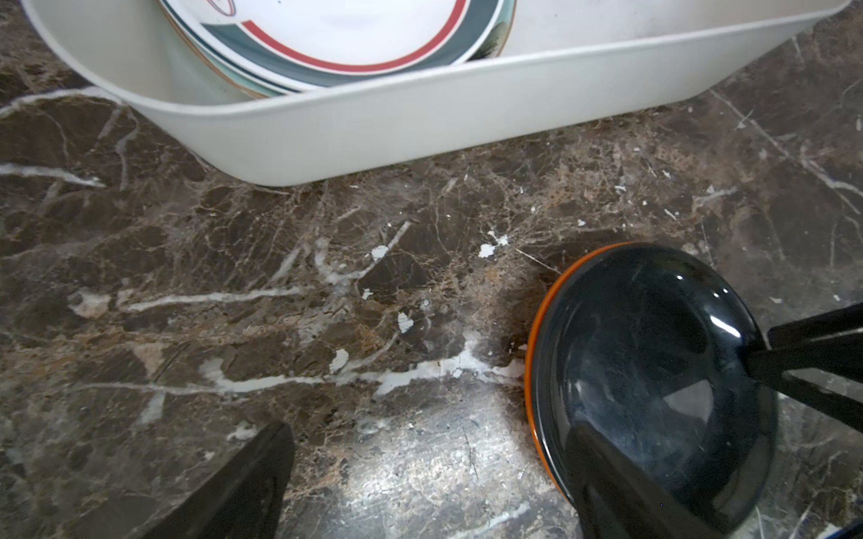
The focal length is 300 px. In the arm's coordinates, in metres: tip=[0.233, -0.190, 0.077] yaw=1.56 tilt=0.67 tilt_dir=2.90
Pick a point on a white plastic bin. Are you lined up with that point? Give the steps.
White plastic bin: at (420, 126)
Where the gripper would land if it went straight down: (402, 395)
Offset right in the image: about 0.002 m
Offset up in the image: about 0.115 m
Image right, in the arm's axes = (cos(yaw), sin(yaw)) = (cos(1.56), sin(1.56)) = (0.011, 1.000)
Image up, in the arm's axes = (-sin(yaw), cos(yaw)) = (-1.000, 0.011)
Move = offset right * image right + offset up * image up = 0.002 * (0.011, 1.000) + 0.115 * (-1.000, 0.011) = (-0.115, 0.003) m
Goal = tip + move = (0.233, -0.190) + (-0.115, 0.003) = (0.118, -0.187) m
Distance to move = sqrt((-0.115)^2 + 0.003^2) = 0.115 m
Lined up (within 0.02 m)? 0.115 >= 0.02, so no
